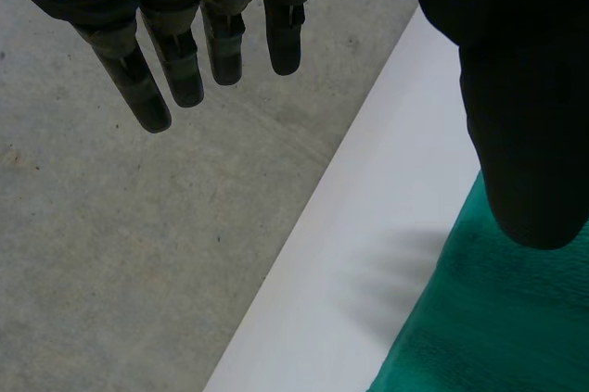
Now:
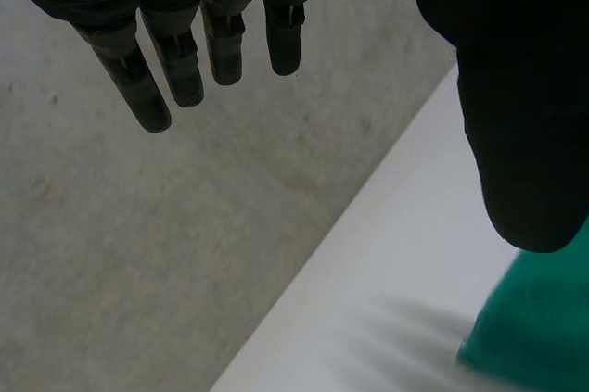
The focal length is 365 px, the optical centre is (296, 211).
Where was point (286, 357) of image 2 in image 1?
[303, 293]
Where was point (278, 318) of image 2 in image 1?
[289, 259]
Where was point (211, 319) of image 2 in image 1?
[220, 271]
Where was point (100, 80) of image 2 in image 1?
[50, 25]
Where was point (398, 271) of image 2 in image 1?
[412, 180]
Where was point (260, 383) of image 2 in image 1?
[279, 324]
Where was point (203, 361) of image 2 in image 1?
[218, 315]
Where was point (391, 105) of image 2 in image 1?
[379, 17]
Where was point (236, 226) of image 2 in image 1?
[229, 171]
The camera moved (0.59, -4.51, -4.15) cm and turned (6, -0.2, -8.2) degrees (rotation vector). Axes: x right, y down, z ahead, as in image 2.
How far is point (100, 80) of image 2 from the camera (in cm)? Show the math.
Match in image 1: (50, 25)
Lens distortion: small
Without the rotation = (50, 25) rotated by (-6, 0.2, 8.2) degrees = (89, 40)
Shift in y = 40 - 80 = -40 px
Pixels from centre = 40 - 211 = -171 px
Depth = (focal length * move down - pixels from centre * move ahead) / shift = (365 * (-4.51) - (-171) * (-4.15)) / (-40) = (-1646.15 - 709.65) / (-40) = -2355.8 / (-40) = 58.9 cm
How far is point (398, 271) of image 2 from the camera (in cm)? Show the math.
Match in image 1: (412, 180)
Lens distortion: small
Without the rotation = (412, 180) rotated by (-6, 0.2, 8.2) degrees = (414, 235)
Shift in y = 235 - 271 = -36 px
Pixels from centre = 235 - 211 = 24 px
Depth = (focal length * move down - pixels from centre * move ahead) / shift = (365 * (-4.51) - 24 * (-4.15)) / (-36) = (-1646.15 - (-99.6)) / (-36) = -1546.55 / (-36) = 43.0 cm
